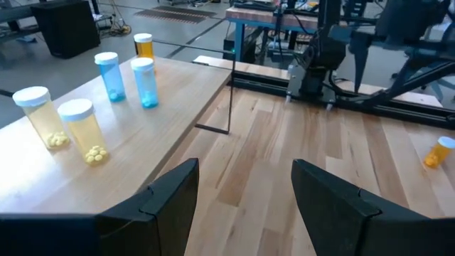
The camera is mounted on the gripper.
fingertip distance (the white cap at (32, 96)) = 22.0 cm.
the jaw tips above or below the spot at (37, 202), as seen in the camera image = Above.
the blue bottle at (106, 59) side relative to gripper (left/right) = Left.
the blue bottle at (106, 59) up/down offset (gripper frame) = 4.1 cm up.
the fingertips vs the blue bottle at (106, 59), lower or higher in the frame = Lower.
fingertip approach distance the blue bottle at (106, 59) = 20.1 cm.
